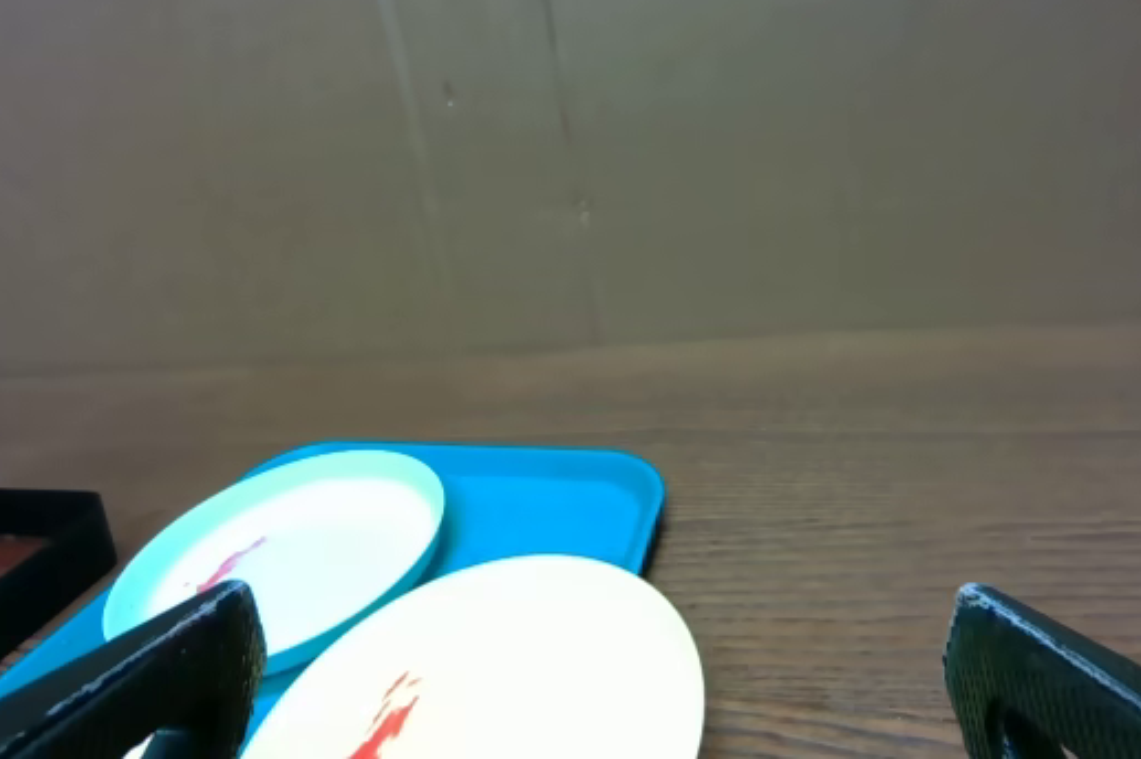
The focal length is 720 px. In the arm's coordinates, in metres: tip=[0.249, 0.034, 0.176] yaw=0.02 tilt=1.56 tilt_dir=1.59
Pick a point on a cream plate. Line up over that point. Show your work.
Cream plate: at (544, 649)
Spot straight below the gripper: below the image
Gap right in the image ≈ -0.053 m
Gap up in the image ≈ 0.160 m
Image right, in the arm's axes = (cos(yaw), sin(yaw)) = (cos(0.02), sin(0.02)) = (1.000, 0.020)
Image up, in the arm's axes = (-sin(yaw), cos(yaw)) = (-0.020, 1.000)
Move = gap right · image right + gap up · image up = -0.053 · (1.000, 0.020) + 0.160 · (-0.020, 1.000) = (-0.056, 0.159) m
Target = tip + move = (0.249, 0.034) + (-0.056, 0.159) = (0.193, 0.193) m
Distance to move = √((-0.056)² + 0.159²) = 0.169 m
Lined up before the move (within 0.02 m)? 0.169 ≥ 0.02, so no
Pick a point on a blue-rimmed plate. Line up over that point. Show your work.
Blue-rimmed plate: at (301, 543)
Spot straight below the gripper: below the image
Gap right in the image ≈ -0.216 m
Gap up in the image ≈ 0.274 m
Image right, in the arm's axes = (cos(yaw), sin(yaw)) = (cos(0.02), sin(0.02)) = (1.000, 0.020)
Image up, in the arm's axes = (-sin(yaw), cos(yaw)) = (-0.020, 1.000)
Move = gap right · image right + gap up · image up = -0.216 · (1.000, 0.020) + 0.274 · (-0.020, 1.000) = (-0.221, 0.270) m
Target = tip + move = (0.249, 0.034) + (-0.221, 0.270) = (0.028, 0.304) m
Distance to move = √((-0.221)² + 0.270²) = 0.349 m
Lined up before the move (within 0.02 m)? 0.349 ≥ 0.02, so no
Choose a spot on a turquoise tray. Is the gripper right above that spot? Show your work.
Turquoise tray: at (566, 495)
Spot straight below the gripper: below the image
Gap right in the image ≈ -0.051 m
Gap up in the image ≈ 0.289 m
Image right, in the arm's axes = (cos(yaw), sin(yaw)) = (cos(0.02), sin(0.02)) = (1.000, 0.020)
Image up, in the arm's axes = (-sin(yaw), cos(yaw)) = (-0.020, 1.000)
Move = gap right · image right + gap up · image up = -0.051 · (1.000, 0.020) + 0.289 · (-0.020, 1.000) = (-0.057, 0.288) m
Target = tip + move = (0.249, 0.034) + (-0.057, 0.288) = (0.192, 0.322) m
Distance to move = √((-0.057)² + 0.288²) = 0.294 m
Lined up (within 0.02 m)? 0.294 ≥ 0.02, so no
